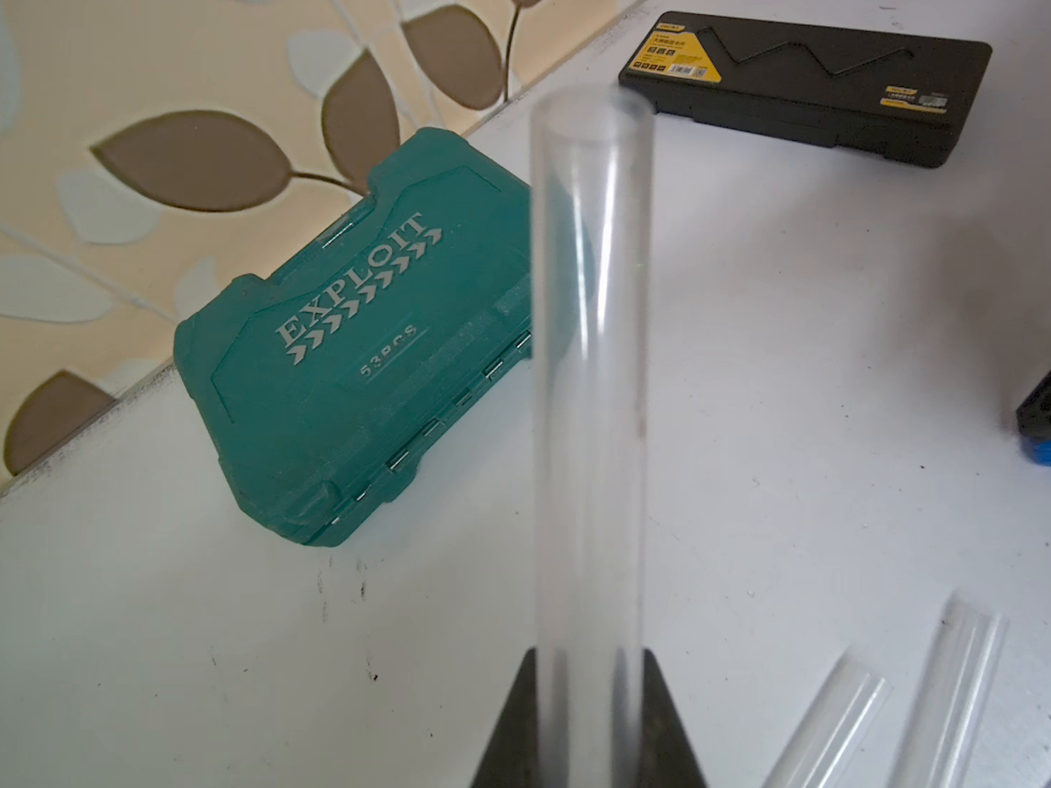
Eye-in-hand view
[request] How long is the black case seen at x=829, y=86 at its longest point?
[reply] 23.9cm
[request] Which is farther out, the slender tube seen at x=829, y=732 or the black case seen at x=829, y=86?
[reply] the black case
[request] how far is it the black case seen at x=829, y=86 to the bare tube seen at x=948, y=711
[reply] 34.9cm
